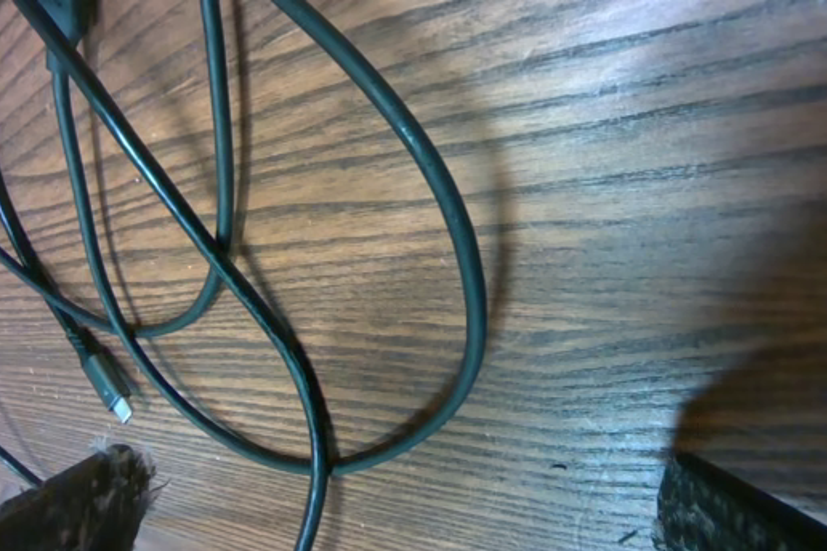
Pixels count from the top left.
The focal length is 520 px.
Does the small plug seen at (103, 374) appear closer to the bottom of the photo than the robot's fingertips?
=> No.
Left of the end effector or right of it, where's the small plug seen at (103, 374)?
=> From the hand's current position, the small plug seen at (103, 374) is to the left.
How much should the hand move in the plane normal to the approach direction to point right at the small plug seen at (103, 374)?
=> To center the small plug seen at (103, 374) on the tool axis, the gripper moves 4.6 inches left and 1.6 inches down.
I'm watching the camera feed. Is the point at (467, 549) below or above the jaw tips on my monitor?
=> In the image, the point at (467, 549) is below the jaw tips.
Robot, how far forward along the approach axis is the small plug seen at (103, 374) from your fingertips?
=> Projected onto the approach axis, the distance from the fingertips to the small plug seen at (103, 374) comes to 3.6 inches.
